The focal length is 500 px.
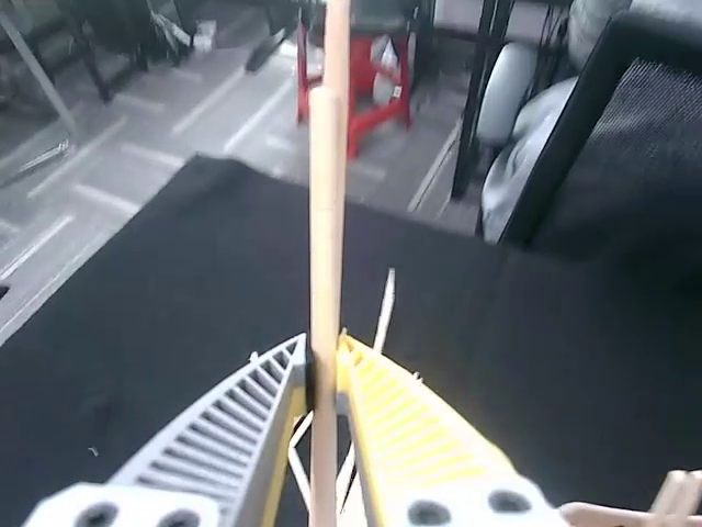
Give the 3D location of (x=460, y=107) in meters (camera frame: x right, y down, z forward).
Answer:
(0.433, -0.542, 1.792)

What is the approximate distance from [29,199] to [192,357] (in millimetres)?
1422

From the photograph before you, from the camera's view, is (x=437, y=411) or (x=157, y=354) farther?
(x=157, y=354)

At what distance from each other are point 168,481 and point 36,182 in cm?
182.3

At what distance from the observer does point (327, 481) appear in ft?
0.447

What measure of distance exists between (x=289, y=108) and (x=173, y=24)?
62.8 cm

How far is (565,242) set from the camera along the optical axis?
2.074ft

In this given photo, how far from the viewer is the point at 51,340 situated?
46.6cm

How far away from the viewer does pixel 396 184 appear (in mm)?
1559

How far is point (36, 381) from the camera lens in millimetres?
441

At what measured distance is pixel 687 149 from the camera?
1.512 feet

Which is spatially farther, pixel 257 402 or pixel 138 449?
pixel 138 449

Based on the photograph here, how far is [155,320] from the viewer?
0.476 meters

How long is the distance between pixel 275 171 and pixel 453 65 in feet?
2.868

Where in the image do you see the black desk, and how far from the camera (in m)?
(166,286), 0.499 m

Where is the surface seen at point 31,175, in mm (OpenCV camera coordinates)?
(-1008, -271, 1634)

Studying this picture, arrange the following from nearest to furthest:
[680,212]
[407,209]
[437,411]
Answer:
[437,411] → [680,212] → [407,209]

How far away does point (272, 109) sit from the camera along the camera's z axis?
5.941 feet
